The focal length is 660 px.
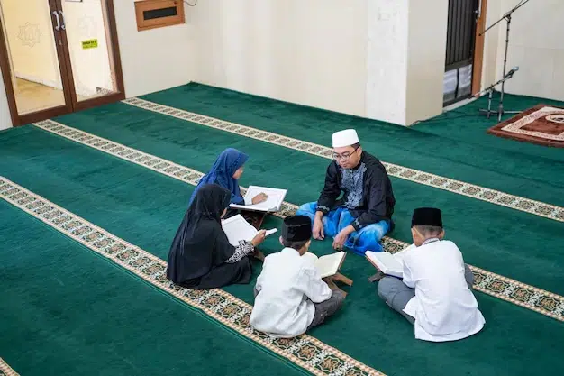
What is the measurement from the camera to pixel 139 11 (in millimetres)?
7777

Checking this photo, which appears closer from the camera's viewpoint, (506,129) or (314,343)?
(314,343)

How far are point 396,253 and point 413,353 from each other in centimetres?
75

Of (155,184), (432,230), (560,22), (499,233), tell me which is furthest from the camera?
(560,22)

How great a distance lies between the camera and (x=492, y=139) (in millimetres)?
6035

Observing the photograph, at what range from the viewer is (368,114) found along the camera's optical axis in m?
6.74

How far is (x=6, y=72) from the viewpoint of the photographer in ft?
22.5

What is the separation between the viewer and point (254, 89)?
25.7 ft

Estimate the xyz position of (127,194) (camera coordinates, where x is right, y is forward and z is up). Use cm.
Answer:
(-121, 516, -5)

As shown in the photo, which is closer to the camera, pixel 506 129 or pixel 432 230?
pixel 432 230

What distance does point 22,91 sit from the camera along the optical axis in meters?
7.06

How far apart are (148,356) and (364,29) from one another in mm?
4288

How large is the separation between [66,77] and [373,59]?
134 inches

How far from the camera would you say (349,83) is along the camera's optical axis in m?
6.80

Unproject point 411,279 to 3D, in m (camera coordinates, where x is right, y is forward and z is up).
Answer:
(0.65, 3.29, -0.46)

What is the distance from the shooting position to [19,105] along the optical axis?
707cm

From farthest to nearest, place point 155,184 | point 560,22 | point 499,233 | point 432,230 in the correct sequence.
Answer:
point 560,22 → point 155,184 → point 499,233 → point 432,230

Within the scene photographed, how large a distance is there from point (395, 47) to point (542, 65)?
192cm

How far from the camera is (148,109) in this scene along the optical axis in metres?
7.52

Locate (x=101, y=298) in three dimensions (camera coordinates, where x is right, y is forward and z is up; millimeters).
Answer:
(-1021, 3713, -626)

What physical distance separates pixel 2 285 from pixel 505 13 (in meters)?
5.82

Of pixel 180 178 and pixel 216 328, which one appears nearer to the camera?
pixel 216 328

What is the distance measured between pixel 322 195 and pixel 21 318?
1955 mm
